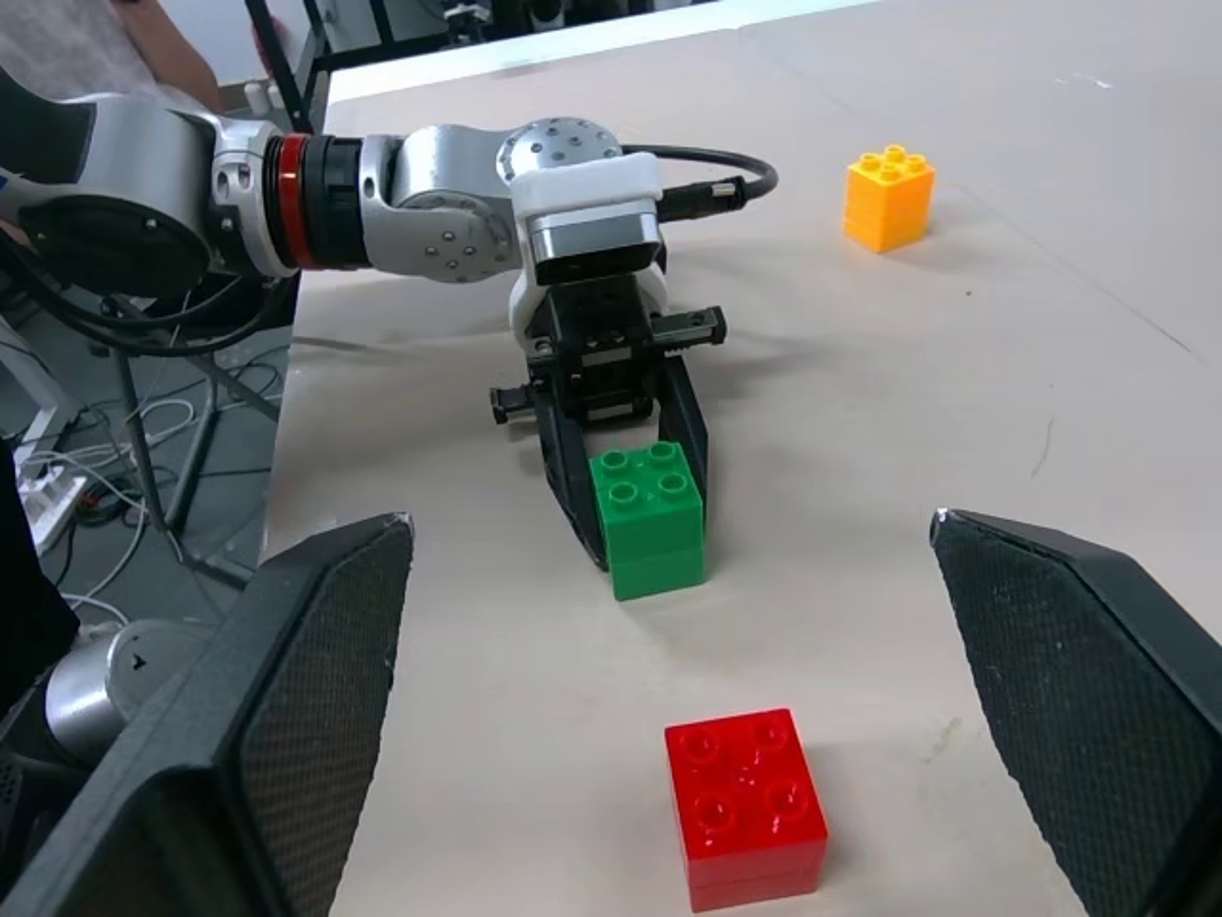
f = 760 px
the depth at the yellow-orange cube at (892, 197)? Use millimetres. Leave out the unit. 374
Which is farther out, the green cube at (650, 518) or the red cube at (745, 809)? green cube
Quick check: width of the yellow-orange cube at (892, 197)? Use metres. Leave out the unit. 0.042
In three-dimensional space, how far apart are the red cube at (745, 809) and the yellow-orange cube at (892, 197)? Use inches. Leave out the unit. 12.3
